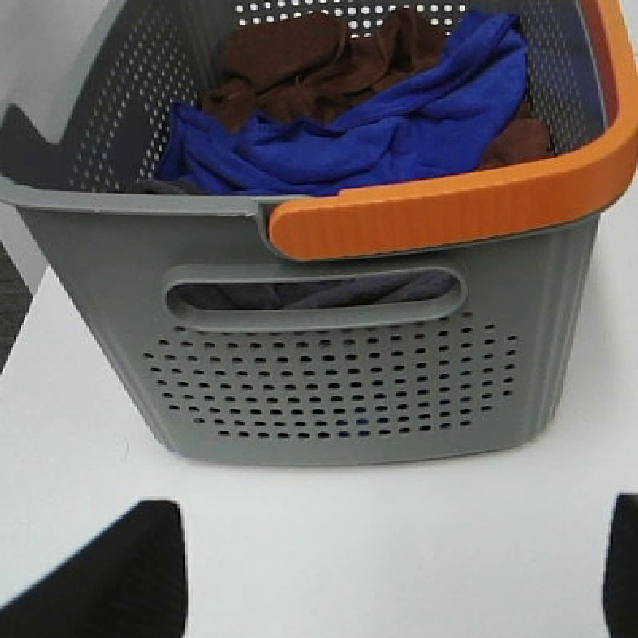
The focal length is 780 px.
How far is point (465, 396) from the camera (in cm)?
38.0
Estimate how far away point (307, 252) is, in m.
0.284
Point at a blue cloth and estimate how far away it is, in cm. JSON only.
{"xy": [430, 126], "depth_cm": 55.6}
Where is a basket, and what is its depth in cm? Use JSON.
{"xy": [451, 374], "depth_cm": 36.2}
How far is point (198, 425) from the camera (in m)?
0.397
